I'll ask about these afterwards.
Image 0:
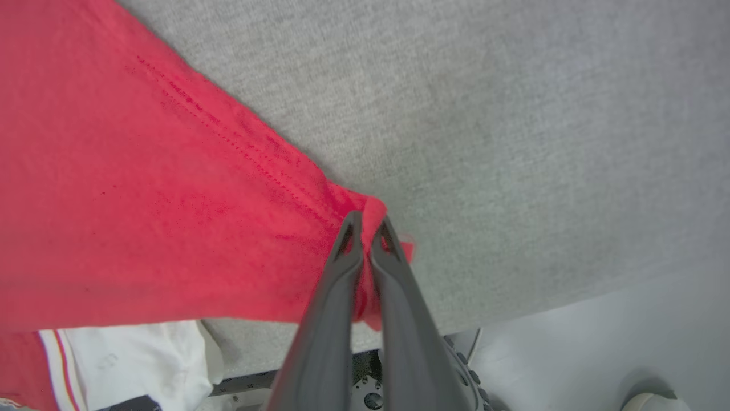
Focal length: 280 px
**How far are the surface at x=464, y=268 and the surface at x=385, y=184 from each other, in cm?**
5.5 cm

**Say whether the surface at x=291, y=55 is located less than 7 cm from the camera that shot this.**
no

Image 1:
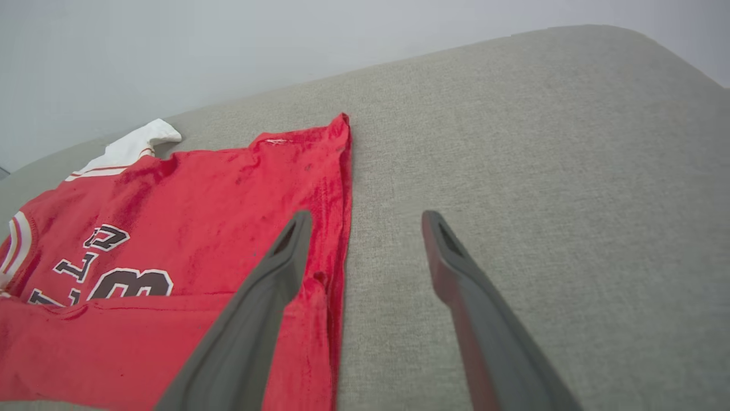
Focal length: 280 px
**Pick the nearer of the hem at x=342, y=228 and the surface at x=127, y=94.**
the hem at x=342, y=228

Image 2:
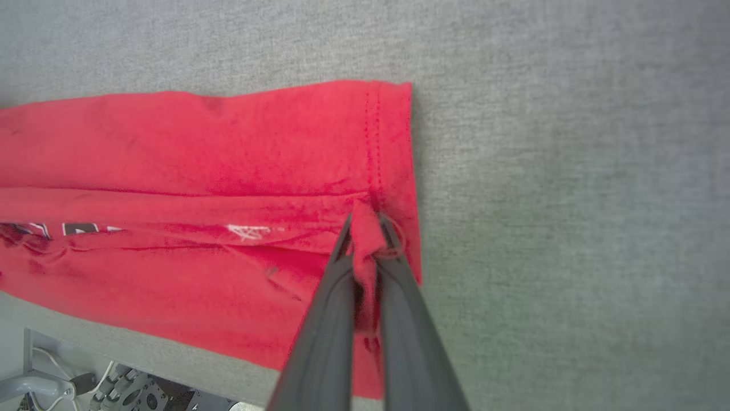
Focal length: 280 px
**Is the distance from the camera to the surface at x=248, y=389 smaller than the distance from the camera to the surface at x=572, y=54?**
no

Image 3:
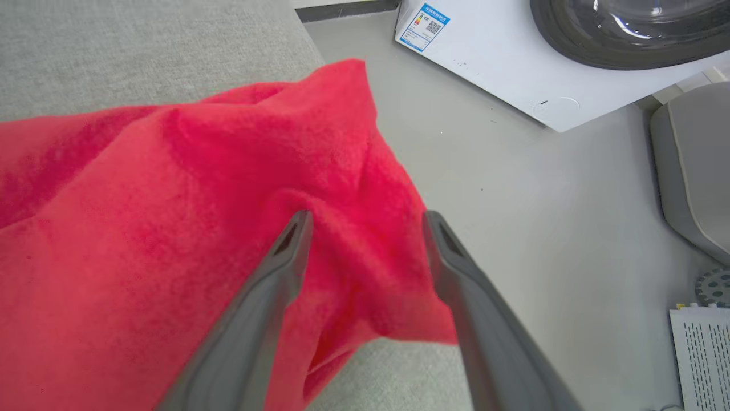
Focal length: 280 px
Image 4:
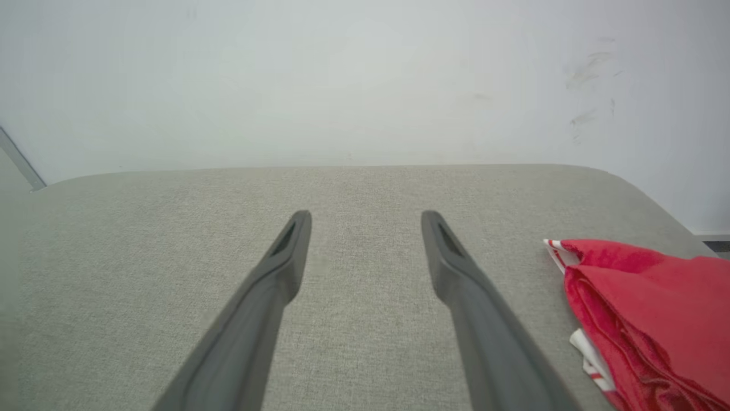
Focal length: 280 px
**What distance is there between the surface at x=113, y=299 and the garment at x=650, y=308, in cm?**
45.2 cm

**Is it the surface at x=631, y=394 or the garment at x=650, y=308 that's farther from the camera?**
the garment at x=650, y=308

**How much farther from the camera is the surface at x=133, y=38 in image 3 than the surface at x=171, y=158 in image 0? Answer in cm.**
2.4 cm

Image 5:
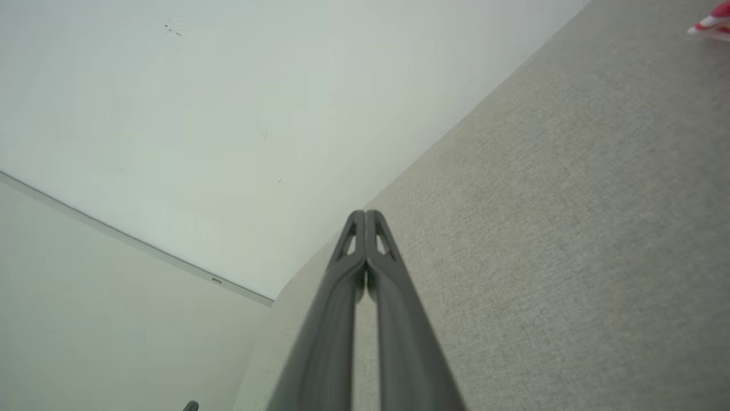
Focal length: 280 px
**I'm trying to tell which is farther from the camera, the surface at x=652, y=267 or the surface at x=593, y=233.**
the surface at x=593, y=233

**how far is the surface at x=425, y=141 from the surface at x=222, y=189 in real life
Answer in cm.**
57.2 cm

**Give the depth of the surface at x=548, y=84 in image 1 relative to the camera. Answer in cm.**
26.0 cm

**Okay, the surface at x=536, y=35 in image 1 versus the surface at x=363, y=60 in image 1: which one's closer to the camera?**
the surface at x=536, y=35 in image 1

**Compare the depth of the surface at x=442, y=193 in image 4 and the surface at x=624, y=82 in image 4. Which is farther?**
the surface at x=624, y=82 in image 4

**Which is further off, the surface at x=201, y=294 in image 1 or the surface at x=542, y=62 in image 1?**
the surface at x=542, y=62 in image 1

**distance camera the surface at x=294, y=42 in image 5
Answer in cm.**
53.0 cm

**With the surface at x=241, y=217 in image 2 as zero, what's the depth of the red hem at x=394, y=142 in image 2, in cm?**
-2.1 cm

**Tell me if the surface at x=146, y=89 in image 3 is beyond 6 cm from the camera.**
yes

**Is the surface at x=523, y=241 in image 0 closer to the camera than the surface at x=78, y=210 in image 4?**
yes

